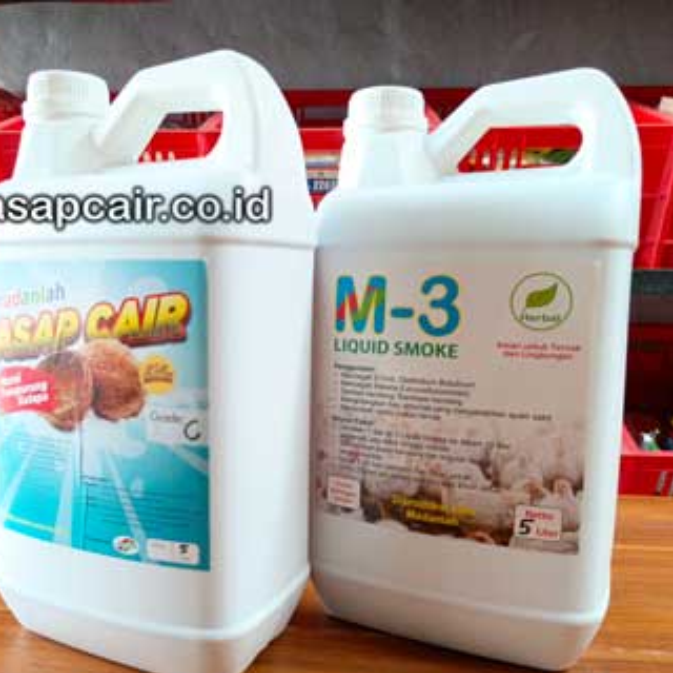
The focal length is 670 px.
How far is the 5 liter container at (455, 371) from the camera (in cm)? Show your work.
Edges: (493, 83), (447, 648)
True size ≈ 35.4 cm
Size in pixels = √((493 - 447)² + (648 - 83)²) = 567 px
Distance from the camera = focal length · true size / size in pixels = 670 · 35.4 / 567 = 41.8 cm
